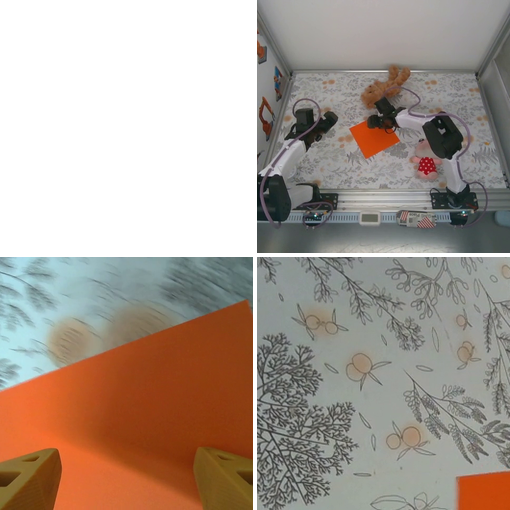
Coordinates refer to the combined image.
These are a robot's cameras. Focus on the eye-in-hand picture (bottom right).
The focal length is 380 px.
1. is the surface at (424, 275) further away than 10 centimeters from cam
yes
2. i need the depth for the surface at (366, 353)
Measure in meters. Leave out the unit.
0.198
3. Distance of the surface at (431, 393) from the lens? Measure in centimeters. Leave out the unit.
21.4
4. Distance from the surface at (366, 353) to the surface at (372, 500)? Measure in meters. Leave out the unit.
0.075
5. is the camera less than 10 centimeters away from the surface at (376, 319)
no
